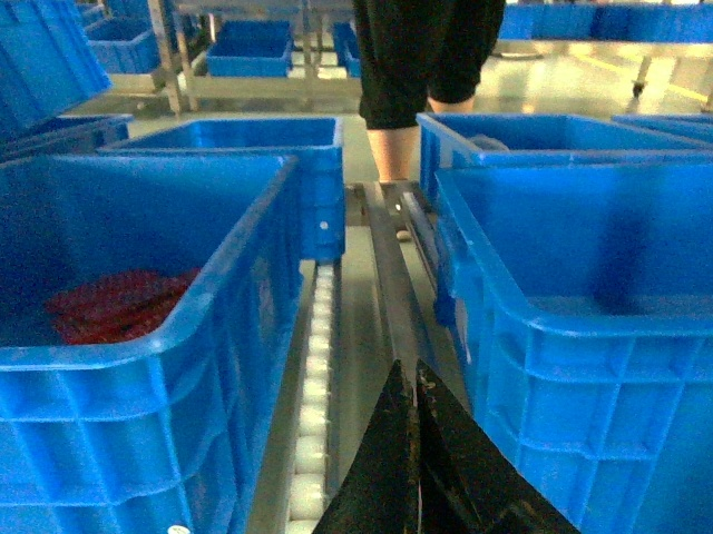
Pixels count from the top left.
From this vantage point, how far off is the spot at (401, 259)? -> The spot at (401, 259) sits about 617 millimetres away.
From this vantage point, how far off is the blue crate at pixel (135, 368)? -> The blue crate at pixel (135, 368) sits about 170 millimetres away.
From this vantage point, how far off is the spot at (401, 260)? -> The spot at (401, 260) sits about 613 millimetres away.
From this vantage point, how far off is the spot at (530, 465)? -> The spot at (530, 465) sits about 227 millimetres away.
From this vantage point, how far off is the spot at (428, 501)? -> The spot at (428, 501) sits about 78 millimetres away.
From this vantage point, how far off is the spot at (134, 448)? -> The spot at (134, 448) sits about 187 millimetres away.
